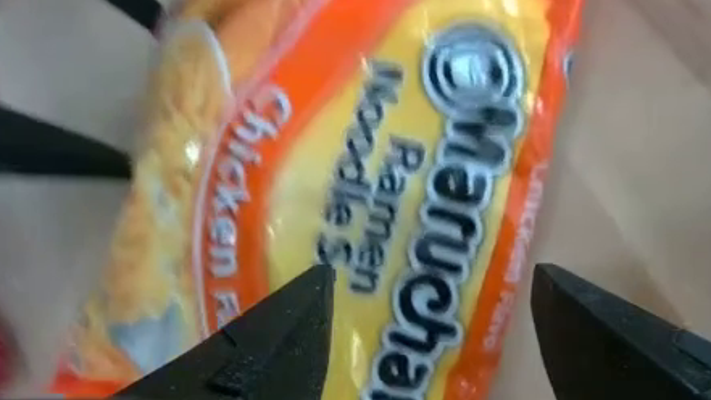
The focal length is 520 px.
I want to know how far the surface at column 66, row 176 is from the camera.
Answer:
Estimated at 17 cm.
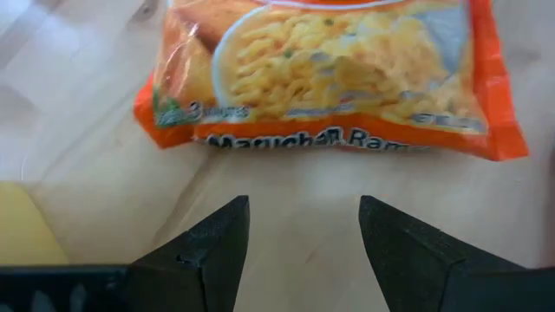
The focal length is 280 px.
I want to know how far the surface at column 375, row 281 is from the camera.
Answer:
Estimated at 12 cm.
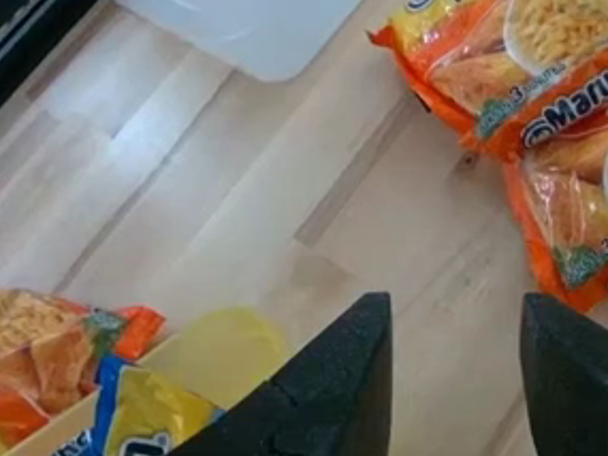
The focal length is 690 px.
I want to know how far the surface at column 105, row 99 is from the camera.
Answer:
Estimated at 40 cm.
